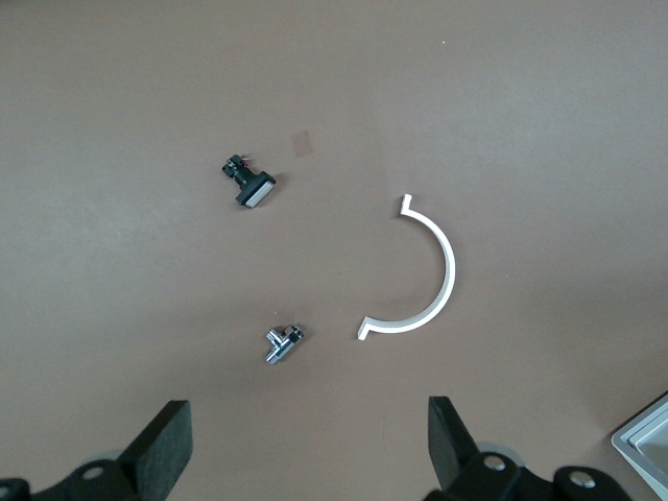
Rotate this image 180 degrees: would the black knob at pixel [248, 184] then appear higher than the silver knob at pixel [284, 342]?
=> no
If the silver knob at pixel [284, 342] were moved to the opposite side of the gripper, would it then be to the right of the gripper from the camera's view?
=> yes
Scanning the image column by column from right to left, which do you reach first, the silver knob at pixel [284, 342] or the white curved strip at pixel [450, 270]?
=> the white curved strip
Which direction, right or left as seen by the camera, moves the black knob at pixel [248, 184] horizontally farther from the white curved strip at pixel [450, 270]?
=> left
